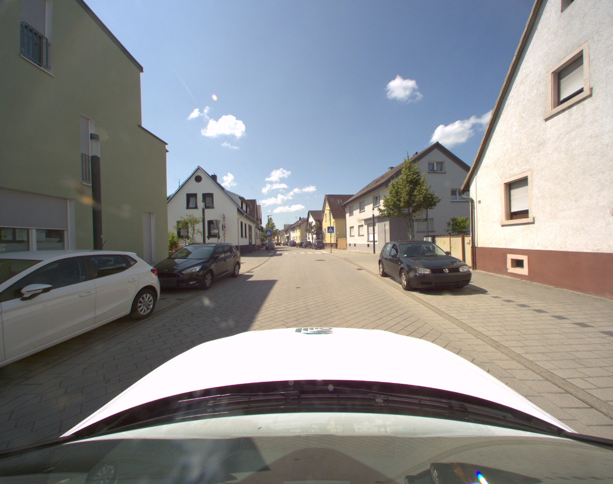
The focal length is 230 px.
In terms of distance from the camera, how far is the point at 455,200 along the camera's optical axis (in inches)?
890

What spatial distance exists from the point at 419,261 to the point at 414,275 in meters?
0.43

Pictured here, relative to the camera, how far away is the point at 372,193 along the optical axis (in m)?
25.0

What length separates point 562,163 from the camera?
6018 mm

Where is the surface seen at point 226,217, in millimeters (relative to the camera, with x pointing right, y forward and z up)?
(-8827, 24048, 2438)

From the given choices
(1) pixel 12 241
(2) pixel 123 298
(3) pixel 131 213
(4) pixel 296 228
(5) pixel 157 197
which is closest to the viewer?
(2) pixel 123 298

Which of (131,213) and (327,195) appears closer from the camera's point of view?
(131,213)

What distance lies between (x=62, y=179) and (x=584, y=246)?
14.5m

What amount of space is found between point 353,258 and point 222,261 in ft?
36.1

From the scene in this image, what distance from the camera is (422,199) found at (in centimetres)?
1402

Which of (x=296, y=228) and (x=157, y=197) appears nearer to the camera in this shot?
(x=157, y=197)

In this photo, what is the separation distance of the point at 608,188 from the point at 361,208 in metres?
23.9

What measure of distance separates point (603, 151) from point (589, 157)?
10.4 inches

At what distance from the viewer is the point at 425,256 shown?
690 cm

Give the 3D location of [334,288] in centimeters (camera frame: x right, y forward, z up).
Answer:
(72, 713, -146)

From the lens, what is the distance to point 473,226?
31.5 ft

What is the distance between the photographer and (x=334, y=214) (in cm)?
3953

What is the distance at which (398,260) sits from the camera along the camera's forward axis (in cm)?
732

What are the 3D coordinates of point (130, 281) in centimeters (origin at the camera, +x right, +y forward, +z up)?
(-342, 435, -76)

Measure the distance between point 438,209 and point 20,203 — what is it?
25859 millimetres

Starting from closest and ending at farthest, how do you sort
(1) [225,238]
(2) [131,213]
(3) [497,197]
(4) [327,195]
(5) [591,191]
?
(5) [591,191] → (3) [497,197] → (2) [131,213] → (1) [225,238] → (4) [327,195]

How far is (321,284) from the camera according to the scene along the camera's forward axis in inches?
301

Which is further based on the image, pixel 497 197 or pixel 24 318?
pixel 497 197
